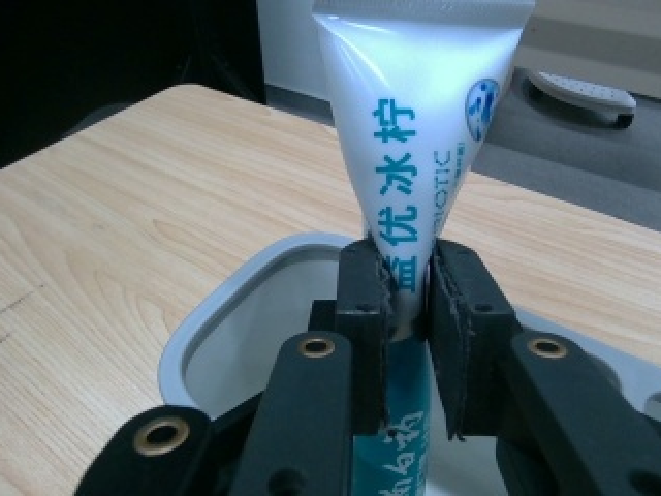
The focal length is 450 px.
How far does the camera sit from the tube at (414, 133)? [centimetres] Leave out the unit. 8.5
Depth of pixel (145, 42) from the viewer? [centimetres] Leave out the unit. 144.3
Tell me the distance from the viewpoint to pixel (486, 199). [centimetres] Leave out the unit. 34.8
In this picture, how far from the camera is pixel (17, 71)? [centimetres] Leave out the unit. 123.1
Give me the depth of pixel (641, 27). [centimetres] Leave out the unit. 100.0
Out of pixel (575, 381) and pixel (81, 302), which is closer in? pixel (575, 381)
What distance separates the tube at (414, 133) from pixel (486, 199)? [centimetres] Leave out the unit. 28.5
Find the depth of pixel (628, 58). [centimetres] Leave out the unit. 104.9
